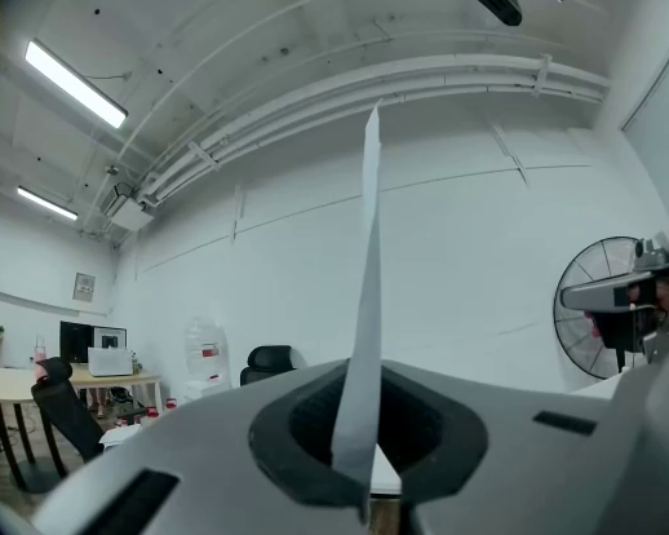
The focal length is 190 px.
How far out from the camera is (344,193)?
4.793ft

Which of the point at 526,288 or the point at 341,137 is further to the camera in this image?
the point at 341,137

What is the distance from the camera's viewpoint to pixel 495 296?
90.6 cm

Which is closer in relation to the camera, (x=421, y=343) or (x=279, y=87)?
(x=421, y=343)

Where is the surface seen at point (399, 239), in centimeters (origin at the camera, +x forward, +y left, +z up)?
(120.9, -42.1, 18.0)

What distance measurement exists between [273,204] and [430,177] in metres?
1.369

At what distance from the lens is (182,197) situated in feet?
8.582

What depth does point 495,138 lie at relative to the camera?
3.511ft

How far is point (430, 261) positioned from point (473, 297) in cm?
33.5

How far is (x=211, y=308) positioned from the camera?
1760mm

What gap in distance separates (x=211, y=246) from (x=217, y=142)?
104.6 centimetres

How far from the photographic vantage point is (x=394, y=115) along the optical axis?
1478mm

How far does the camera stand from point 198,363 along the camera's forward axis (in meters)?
1.357

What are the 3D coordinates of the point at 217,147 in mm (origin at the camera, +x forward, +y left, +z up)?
(1542, 1120, 1094)

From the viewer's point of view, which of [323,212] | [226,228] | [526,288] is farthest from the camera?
[226,228]

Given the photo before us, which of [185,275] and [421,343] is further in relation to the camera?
[185,275]

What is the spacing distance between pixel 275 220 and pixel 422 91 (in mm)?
1556

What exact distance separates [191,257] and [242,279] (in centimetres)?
100.8

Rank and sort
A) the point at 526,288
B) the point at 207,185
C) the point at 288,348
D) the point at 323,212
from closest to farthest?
the point at 526,288 → the point at 288,348 → the point at 323,212 → the point at 207,185

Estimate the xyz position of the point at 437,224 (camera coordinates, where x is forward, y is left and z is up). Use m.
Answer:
(1.132, -0.657, 0.280)

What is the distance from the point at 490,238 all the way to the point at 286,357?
151.6 cm

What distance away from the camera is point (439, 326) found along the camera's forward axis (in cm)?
100.4

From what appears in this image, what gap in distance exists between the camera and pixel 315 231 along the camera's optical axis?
147.3cm
